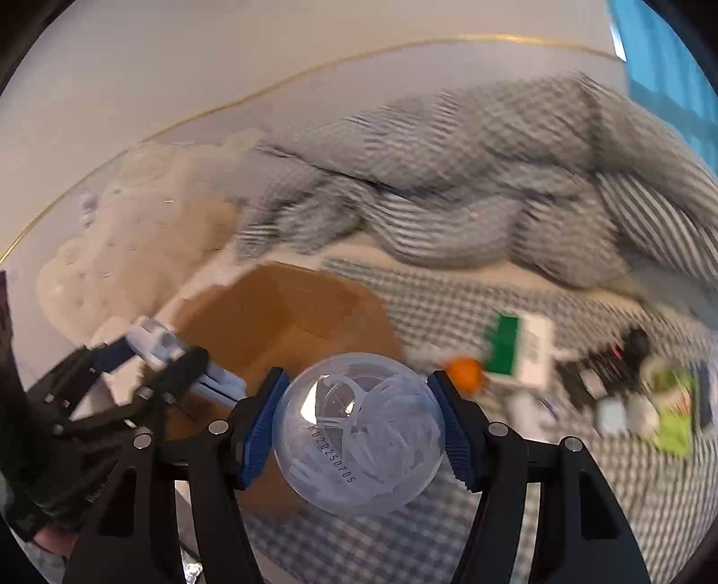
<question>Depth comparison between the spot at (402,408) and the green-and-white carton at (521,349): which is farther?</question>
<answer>The more distant is the green-and-white carton at (521,349).</answer>
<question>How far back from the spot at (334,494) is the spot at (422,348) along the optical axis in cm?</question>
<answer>Looks like 31.8 centimeters.</answer>
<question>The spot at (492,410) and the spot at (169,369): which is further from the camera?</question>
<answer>The spot at (492,410) sits farther back.</answer>
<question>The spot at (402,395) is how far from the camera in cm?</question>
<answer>It's roughly 9.7 centimeters from the lens.</answer>
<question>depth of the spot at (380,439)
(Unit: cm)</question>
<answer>It's 8.9 centimeters away.</answer>
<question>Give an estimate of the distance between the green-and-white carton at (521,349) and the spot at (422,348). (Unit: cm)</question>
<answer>approx 15.7 centimeters</answer>
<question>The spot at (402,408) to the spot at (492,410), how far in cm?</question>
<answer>That's roughly 28.0 centimeters.</answer>
